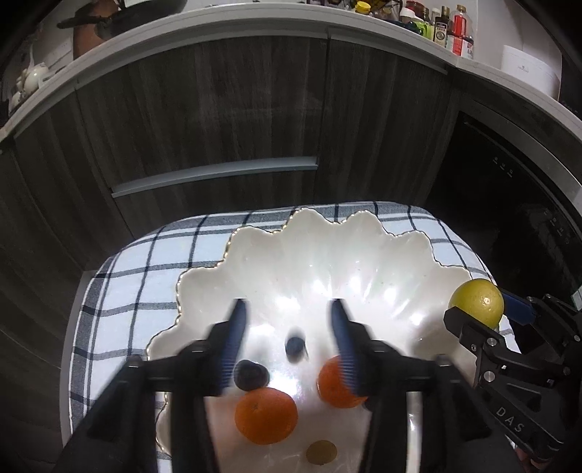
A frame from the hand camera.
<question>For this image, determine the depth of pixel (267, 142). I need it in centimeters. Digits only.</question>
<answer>48.8</answer>
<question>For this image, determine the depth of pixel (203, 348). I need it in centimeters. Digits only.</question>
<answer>7.8</answer>
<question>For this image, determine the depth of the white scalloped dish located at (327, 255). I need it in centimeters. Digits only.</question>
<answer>22.0</answer>
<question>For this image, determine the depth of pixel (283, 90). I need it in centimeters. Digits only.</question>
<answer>39.6</answer>
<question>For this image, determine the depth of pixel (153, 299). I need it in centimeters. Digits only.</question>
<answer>21.4</answer>
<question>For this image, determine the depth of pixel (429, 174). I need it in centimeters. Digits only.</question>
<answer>59.9</answer>
